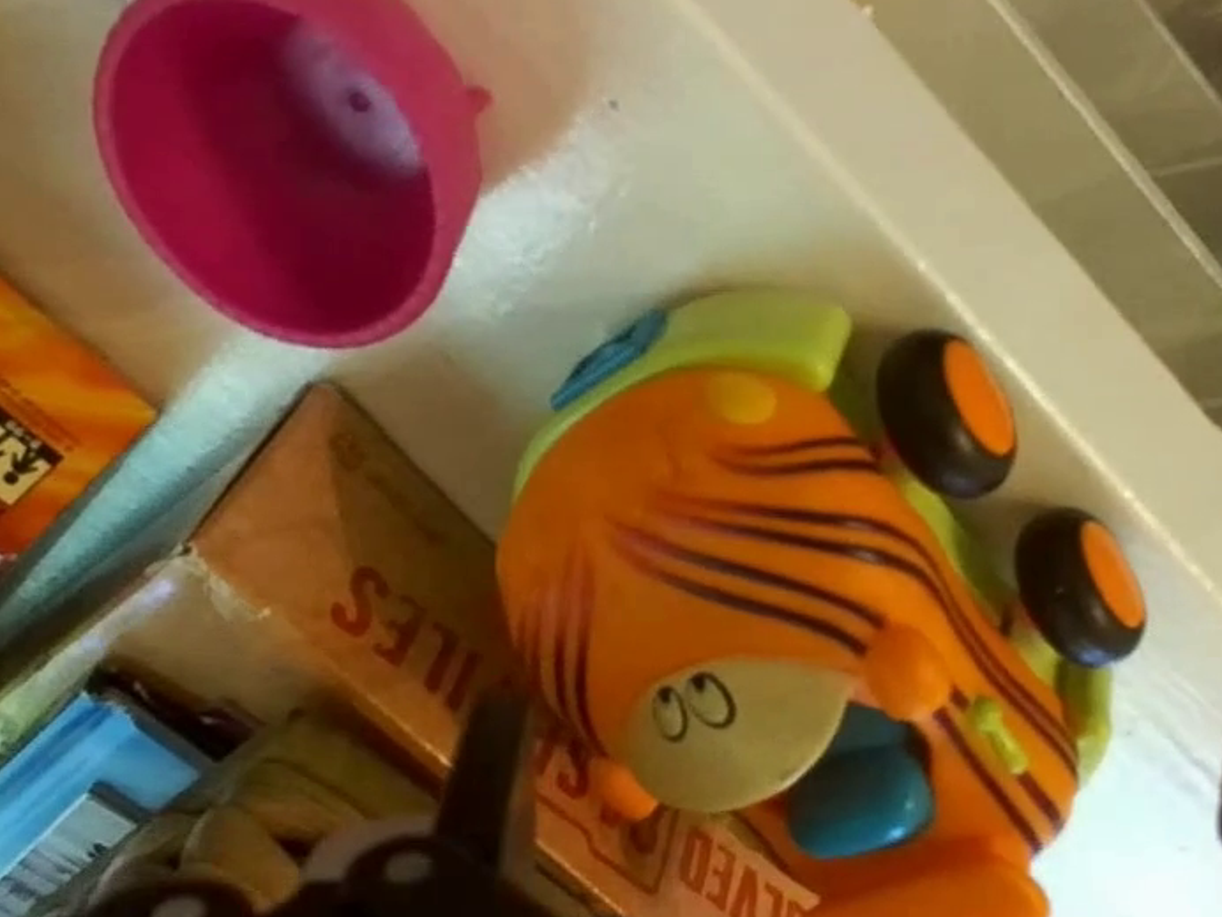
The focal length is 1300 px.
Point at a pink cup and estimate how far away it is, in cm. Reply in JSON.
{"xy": [283, 156], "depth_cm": 22.5}
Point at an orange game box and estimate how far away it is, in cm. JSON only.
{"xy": [638, 854], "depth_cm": 27.6}
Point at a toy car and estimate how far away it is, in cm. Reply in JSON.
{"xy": [724, 552], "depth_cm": 19.7}
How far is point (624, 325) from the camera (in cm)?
23.9
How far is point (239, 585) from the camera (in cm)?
23.4
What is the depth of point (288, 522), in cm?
24.4
